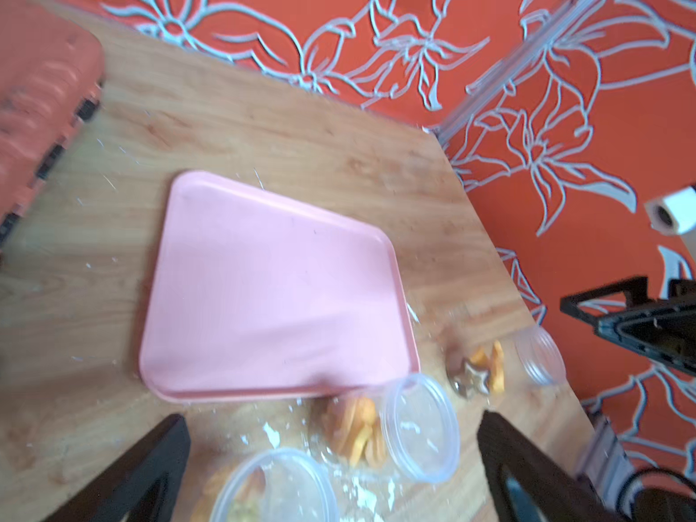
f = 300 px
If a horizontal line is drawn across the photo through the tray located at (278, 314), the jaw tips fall below it.
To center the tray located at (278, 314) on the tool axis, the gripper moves 54mm left and 106mm down.
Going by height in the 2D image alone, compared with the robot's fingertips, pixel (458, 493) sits lower.
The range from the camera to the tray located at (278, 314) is 319mm.
